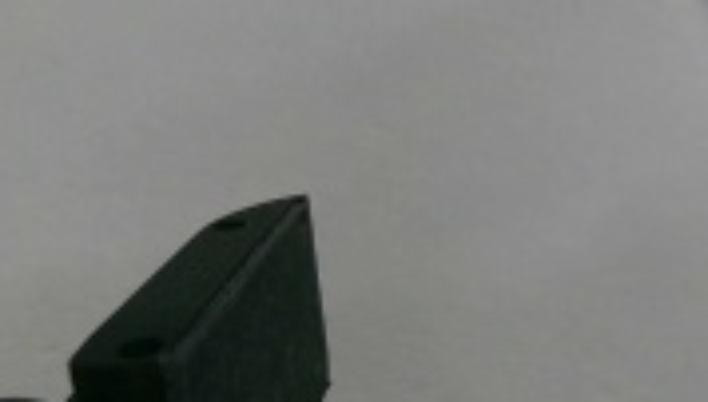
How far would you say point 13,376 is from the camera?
0.545 ft

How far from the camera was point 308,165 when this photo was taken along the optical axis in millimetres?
184

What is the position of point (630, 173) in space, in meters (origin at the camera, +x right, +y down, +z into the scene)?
(0.059, -0.006, 0.180)

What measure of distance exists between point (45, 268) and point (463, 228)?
0.257ft

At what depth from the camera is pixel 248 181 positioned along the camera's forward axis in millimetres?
183

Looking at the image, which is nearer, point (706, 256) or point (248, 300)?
point (248, 300)

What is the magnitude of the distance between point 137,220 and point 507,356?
0.076 metres

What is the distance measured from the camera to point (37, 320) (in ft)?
0.562

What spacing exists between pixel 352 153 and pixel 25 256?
6.4 cm

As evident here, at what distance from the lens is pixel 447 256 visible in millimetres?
173

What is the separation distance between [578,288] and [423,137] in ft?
0.153

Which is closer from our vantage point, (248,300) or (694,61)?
(248,300)

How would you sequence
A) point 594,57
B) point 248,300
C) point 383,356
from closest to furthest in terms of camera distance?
1. point 248,300
2. point 383,356
3. point 594,57

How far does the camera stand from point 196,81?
0.196 metres

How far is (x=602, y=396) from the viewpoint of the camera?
0.513 feet

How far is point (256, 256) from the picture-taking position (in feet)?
0.299

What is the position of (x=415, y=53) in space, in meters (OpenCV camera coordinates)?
(0.014, -0.033, 0.198)
